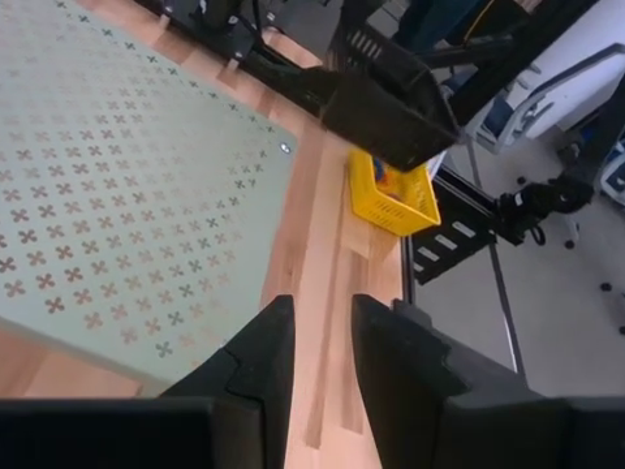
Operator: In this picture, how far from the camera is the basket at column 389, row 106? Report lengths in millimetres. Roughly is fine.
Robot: 318 mm.
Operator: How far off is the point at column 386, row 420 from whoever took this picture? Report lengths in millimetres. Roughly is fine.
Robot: 80 mm.
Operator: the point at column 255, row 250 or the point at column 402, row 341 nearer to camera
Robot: The point at column 402, row 341.
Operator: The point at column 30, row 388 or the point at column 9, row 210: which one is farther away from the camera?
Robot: The point at column 30, row 388.
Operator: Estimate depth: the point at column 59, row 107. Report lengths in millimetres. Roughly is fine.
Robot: 220 mm.
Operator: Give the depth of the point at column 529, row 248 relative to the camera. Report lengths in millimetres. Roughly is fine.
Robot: 3142 mm.
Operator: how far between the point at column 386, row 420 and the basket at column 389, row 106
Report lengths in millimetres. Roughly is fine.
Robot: 275 mm.
